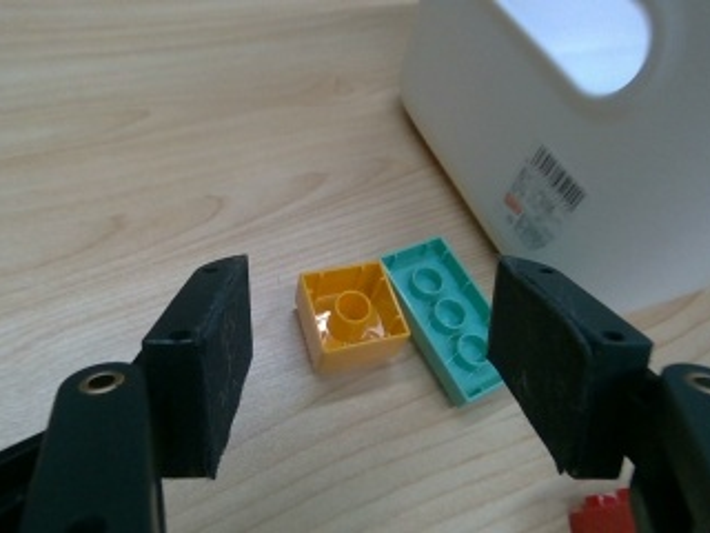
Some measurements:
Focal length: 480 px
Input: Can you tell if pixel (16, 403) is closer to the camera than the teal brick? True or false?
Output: True
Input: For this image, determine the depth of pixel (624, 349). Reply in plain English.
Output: Its depth is about 2.8 in.
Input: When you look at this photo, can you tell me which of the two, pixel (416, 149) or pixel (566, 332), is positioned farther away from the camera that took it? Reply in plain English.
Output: Farther: pixel (416, 149)
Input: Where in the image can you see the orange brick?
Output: (353, 318)
